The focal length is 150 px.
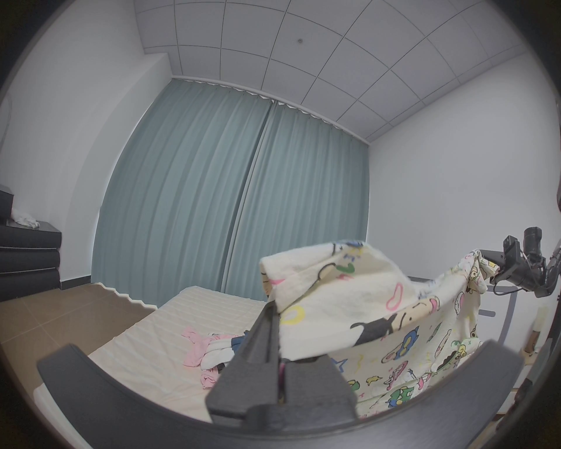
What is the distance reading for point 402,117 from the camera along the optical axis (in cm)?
146.8

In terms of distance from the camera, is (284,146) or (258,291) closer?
(258,291)

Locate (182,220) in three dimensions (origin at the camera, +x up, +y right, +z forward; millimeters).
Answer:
(42, -972, 1354)

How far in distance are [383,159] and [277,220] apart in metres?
1.84

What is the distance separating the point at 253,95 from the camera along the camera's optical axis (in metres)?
1.71

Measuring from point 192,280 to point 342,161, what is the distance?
240.0 centimetres

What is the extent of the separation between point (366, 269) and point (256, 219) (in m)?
1.51

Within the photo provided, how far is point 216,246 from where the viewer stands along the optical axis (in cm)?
142.0

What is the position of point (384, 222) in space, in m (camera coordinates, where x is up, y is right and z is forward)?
(0.036, 1.342, 1.711)

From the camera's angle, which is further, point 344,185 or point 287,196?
point 344,185

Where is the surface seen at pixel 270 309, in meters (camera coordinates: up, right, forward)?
(-0.048, -0.006, 0.079)

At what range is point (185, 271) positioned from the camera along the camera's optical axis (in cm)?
131.7

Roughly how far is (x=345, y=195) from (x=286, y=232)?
3.281 feet

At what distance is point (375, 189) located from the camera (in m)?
1.96

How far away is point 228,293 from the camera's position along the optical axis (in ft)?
4.63

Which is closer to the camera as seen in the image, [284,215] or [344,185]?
[284,215]

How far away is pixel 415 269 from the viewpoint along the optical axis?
113.0cm

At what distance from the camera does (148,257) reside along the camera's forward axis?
1.22 m

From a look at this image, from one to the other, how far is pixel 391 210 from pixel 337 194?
2.392 feet

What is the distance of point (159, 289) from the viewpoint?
4.007 ft

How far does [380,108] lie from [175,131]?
8.627 ft
